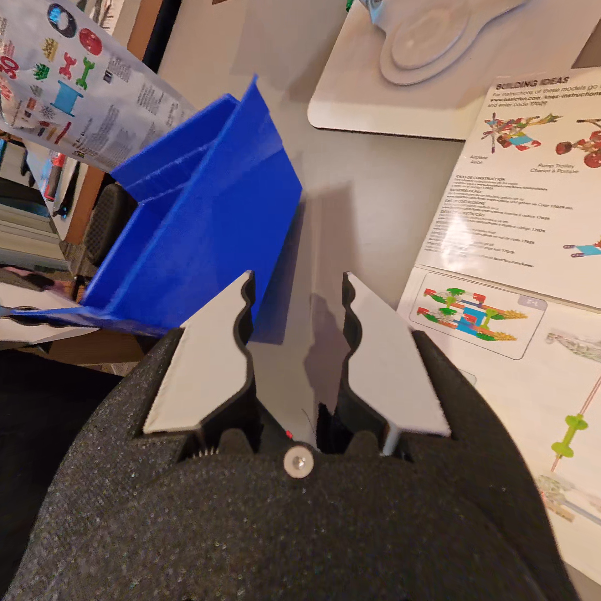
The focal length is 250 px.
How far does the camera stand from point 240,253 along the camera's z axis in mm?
203

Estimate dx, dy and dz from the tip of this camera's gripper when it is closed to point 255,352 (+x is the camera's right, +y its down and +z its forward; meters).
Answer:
(-0.055, 0.077, 0.149)

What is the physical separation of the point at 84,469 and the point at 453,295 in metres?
0.211

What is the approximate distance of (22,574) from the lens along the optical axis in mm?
41

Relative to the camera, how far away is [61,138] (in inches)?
13.78

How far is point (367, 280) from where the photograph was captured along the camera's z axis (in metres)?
0.233

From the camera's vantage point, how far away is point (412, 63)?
0.225 meters

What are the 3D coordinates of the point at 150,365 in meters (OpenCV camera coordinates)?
(-0.046, 0.020, 0.077)

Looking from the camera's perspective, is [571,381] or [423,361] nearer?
[423,361]

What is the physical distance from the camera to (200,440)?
0.062 meters

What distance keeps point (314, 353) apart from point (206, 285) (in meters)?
0.128

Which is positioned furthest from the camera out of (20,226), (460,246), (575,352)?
(20,226)

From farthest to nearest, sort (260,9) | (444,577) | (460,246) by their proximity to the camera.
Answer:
(260,9), (460,246), (444,577)

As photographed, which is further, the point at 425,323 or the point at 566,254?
the point at 425,323

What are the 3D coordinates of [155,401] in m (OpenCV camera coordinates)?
(-0.039, 0.027, 0.067)

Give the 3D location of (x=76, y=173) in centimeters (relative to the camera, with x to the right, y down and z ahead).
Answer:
(-56.9, -32.1, 64.0)

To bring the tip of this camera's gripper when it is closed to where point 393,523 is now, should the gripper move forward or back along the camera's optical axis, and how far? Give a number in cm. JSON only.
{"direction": "back", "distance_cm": 10.9}

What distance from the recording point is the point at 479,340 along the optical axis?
176 mm

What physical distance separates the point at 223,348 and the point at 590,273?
0.199 metres

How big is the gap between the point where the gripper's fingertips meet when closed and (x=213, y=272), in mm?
70

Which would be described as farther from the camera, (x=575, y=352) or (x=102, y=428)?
(x=575, y=352)

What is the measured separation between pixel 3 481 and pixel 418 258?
0.388m

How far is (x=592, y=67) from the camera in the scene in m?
0.165

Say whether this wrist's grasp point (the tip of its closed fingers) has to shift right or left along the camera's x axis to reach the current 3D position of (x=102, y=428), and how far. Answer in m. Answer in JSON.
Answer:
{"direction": "left", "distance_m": 0.048}

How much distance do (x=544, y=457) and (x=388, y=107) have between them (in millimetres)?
300

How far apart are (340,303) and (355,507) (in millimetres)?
206

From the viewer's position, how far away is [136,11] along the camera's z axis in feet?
1.734
